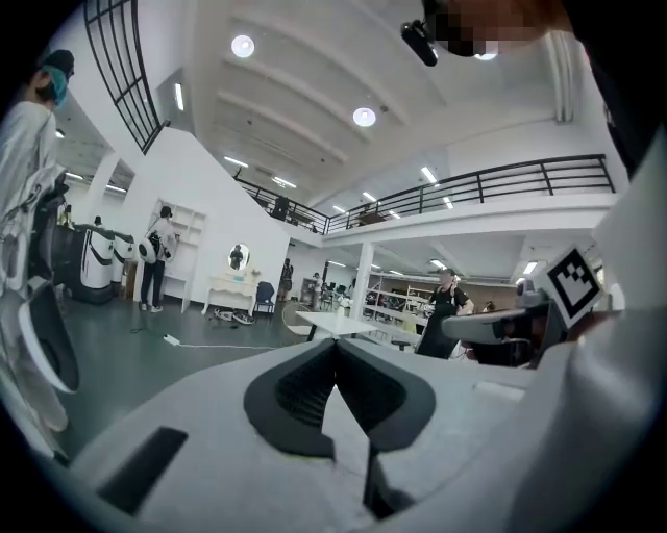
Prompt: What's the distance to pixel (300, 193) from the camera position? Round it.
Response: 8.6 meters

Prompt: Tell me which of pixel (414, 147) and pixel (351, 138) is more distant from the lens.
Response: pixel (351, 138)

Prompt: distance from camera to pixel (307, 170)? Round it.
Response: 7.1 meters

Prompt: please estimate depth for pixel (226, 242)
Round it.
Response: 3.0 meters

